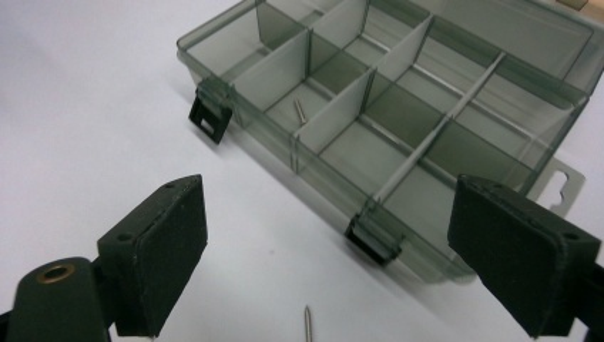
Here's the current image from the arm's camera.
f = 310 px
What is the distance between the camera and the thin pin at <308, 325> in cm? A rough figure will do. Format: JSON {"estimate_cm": 15}
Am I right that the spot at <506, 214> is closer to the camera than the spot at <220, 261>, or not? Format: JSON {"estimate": true}
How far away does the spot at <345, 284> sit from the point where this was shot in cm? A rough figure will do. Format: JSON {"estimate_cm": 16}
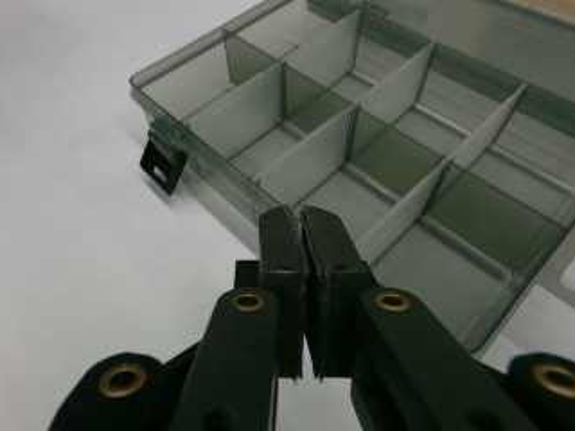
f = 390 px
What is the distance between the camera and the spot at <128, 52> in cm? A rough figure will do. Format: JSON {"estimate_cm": 28}
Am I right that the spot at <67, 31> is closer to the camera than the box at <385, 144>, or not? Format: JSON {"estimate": false}
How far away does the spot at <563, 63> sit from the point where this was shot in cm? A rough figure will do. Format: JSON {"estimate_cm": 25}
